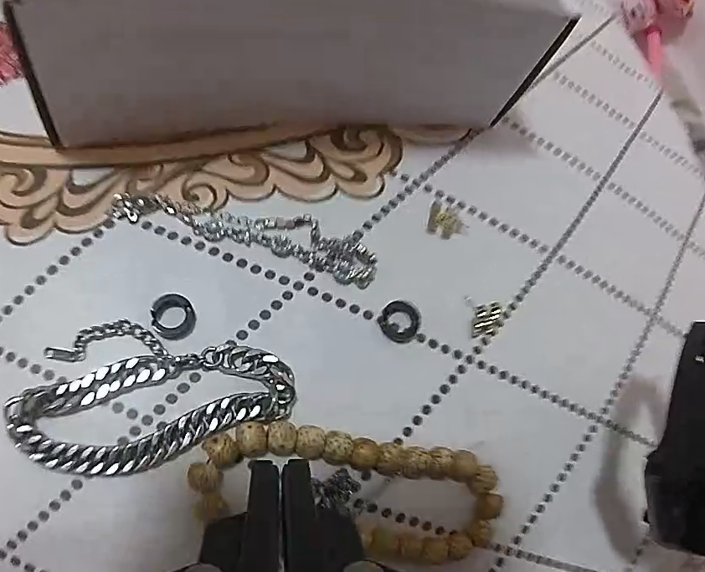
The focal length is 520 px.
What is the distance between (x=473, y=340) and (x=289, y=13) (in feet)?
0.391

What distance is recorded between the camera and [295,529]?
0.289 feet

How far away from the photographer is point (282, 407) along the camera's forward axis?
0.148m

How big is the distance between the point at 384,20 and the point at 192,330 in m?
0.111

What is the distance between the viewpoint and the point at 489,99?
19.1cm

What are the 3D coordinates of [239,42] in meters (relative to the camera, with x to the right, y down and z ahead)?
(-0.030, -0.073, 0.137)

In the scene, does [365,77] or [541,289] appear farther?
[541,289]

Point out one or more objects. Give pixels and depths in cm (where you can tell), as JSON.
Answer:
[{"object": "small chain", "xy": [339, 488]}, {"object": "curb-link silver bracelet", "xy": [143, 411]}, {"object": "wooden bead bracelet", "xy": [424, 461]}, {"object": "open cardboard box", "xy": [286, 57], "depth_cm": 14.8}]

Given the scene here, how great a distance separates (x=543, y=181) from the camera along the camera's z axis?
0.211m

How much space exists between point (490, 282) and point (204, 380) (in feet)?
0.347

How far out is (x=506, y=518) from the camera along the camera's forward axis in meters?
0.155

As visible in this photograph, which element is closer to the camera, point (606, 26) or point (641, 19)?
point (606, 26)

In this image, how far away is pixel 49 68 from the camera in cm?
12.1

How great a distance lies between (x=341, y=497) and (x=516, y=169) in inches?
5.84

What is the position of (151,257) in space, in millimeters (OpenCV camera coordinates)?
(-62, -10, 152)

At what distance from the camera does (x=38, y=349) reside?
0.434 feet

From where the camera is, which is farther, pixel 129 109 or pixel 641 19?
pixel 641 19

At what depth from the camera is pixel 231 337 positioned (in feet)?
0.495
